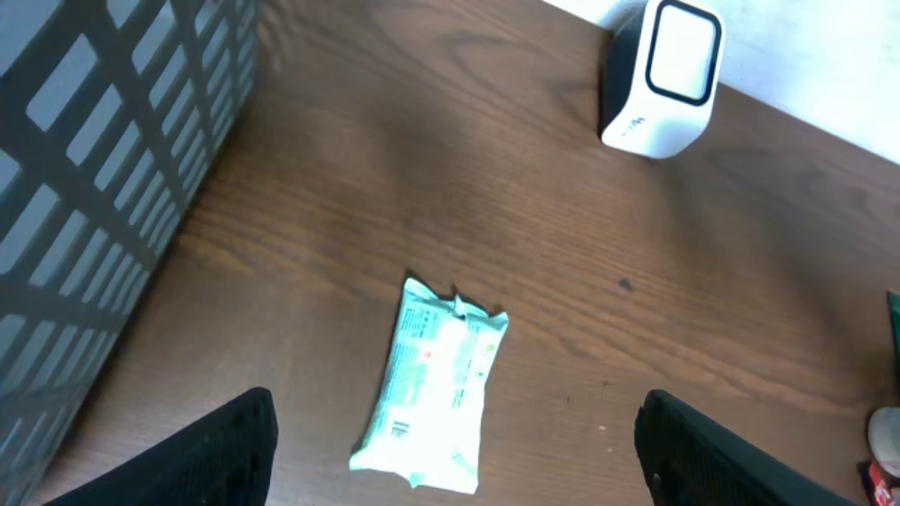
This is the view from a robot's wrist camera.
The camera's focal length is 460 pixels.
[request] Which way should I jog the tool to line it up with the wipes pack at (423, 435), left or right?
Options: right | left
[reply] left
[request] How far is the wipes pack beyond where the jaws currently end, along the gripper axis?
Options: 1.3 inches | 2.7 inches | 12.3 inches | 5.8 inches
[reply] 5.8 inches
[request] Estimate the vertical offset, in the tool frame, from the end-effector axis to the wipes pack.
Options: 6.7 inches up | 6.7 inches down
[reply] 6.7 inches down
